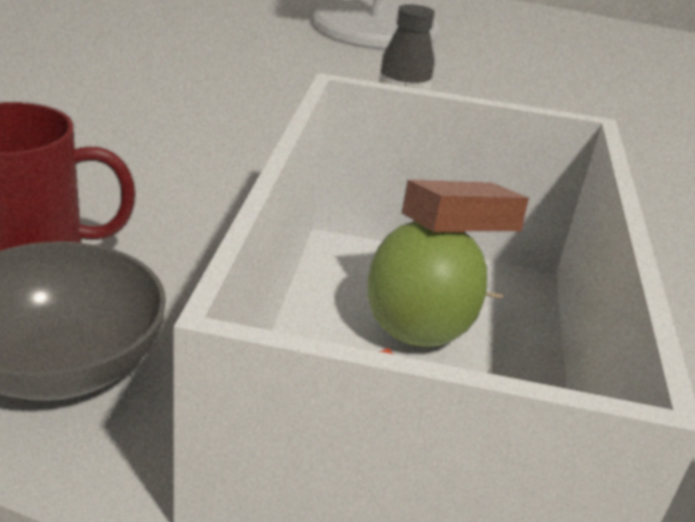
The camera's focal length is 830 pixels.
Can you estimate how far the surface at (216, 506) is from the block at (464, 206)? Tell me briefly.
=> Roughly 0.220 m in a straight line.
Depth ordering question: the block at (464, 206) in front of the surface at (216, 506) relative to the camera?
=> no
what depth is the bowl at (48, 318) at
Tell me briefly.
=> It's 0.496 m away.
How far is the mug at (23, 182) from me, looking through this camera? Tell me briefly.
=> It's about 0.481 m away.
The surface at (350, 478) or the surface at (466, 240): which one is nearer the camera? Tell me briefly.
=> It's the surface at (350, 478).
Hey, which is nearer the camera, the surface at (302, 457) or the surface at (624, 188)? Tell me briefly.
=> The surface at (302, 457) is closer.
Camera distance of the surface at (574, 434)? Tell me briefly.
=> It's 0.316 m away.
